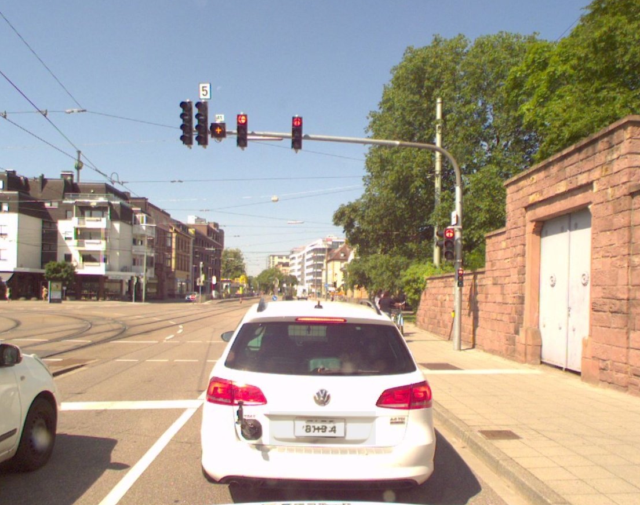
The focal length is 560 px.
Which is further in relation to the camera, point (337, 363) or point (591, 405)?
point (591, 405)

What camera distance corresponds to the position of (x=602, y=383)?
28.0ft

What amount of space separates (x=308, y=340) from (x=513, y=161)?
21.4 metres

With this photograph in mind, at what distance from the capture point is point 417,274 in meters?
21.7

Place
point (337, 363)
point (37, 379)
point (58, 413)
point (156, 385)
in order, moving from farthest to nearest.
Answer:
1. point (156, 385)
2. point (58, 413)
3. point (37, 379)
4. point (337, 363)

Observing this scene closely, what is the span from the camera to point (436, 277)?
782 inches

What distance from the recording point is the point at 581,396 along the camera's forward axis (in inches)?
300

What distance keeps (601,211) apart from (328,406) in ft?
22.8

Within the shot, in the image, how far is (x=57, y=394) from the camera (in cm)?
497

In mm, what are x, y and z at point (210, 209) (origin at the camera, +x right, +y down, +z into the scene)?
(-5501, -2027, 27733)

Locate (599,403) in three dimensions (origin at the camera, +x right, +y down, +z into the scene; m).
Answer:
(3.48, 1.87, 7.08)

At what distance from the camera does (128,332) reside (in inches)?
804

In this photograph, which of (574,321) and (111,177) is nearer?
(574,321)

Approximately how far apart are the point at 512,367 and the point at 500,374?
120 cm

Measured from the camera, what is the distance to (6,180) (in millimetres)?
67791

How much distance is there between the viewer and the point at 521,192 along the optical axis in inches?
479

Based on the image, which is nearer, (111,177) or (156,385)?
(156,385)

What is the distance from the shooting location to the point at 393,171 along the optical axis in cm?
2404

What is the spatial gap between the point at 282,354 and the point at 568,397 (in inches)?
207

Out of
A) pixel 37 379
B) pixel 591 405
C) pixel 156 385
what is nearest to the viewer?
pixel 37 379

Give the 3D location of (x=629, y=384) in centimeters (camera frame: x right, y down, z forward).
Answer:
(432, 184, 798)

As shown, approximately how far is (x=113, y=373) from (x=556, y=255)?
867 cm

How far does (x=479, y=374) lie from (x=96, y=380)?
6.64 m
